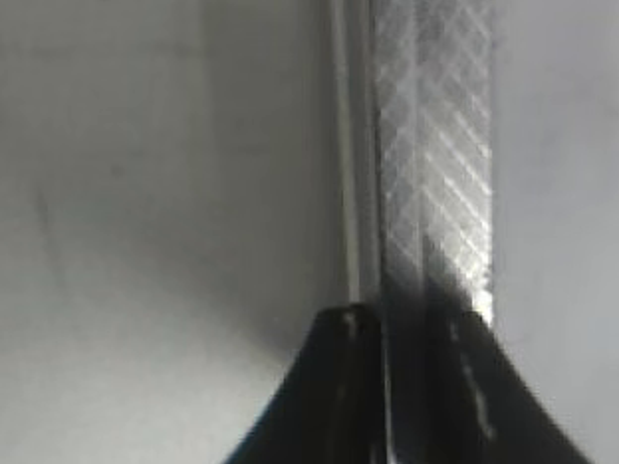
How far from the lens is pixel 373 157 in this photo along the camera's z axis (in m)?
0.109

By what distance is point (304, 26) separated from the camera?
10.5cm

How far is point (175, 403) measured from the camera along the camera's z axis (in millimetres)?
119

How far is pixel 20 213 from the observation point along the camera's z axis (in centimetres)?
10.5

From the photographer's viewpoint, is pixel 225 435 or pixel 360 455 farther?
pixel 225 435

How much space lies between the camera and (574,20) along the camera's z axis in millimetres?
108

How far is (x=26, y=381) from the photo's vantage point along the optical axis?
0.114 m

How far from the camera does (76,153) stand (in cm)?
10.4

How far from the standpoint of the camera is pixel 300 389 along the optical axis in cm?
9.8

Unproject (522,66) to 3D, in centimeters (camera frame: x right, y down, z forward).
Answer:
(2.4, -1.9, 10.9)

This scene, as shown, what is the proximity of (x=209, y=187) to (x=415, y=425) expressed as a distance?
0.118 ft

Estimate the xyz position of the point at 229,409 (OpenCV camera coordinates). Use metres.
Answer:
(-0.010, 0.021, 0.121)

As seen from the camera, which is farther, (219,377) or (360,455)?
(219,377)

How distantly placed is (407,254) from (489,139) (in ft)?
0.053

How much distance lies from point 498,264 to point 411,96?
27 mm

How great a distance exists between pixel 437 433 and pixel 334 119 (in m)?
0.036

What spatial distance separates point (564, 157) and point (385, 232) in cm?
2.5

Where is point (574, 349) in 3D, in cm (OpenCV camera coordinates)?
(3.5, 1.5, 12.8)

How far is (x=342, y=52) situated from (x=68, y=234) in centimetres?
3.6

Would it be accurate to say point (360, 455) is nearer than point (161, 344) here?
Yes

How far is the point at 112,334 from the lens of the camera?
11.3cm
